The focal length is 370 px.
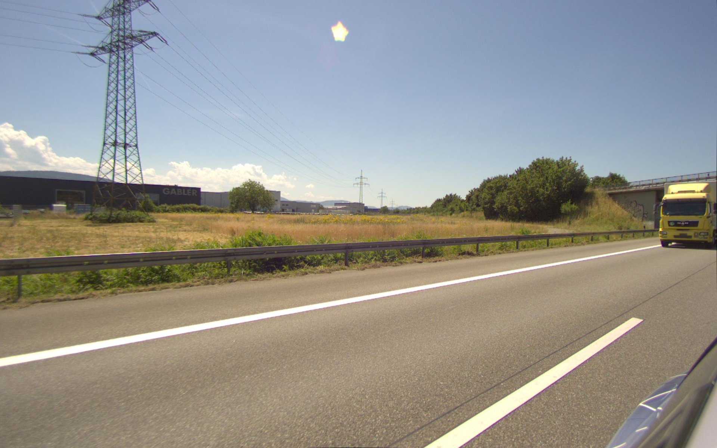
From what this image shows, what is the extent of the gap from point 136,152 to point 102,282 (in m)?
51.4

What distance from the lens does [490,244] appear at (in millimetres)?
21446

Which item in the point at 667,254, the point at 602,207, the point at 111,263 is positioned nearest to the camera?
the point at 111,263

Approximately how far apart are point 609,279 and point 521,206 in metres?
61.8

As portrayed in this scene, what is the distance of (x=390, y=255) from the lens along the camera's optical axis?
1463 cm

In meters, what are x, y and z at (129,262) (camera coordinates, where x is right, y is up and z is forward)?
(-4.86, -0.89, 8.02)

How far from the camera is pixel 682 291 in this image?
305 inches

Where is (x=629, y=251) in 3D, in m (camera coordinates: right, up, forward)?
(13.25, -1.45, 17.79)

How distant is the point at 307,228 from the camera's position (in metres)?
20.8

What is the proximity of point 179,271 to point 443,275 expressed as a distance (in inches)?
302

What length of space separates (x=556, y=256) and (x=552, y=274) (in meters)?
5.39

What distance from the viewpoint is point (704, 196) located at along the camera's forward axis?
2146 cm

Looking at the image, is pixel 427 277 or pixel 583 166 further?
pixel 583 166

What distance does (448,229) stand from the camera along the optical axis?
96.6ft

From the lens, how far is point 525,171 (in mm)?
77778

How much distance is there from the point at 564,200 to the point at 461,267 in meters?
63.9

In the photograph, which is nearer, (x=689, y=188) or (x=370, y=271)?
(x=370, y=271)

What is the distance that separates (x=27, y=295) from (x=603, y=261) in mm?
16444

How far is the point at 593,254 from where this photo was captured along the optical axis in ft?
52.9

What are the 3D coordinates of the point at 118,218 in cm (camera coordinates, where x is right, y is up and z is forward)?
(-3123, 17, 4926)

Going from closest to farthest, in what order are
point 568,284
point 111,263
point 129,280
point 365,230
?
point 111,263 → point 568,284 → point 129,280 → point 365,230

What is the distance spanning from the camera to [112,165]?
5014 cm
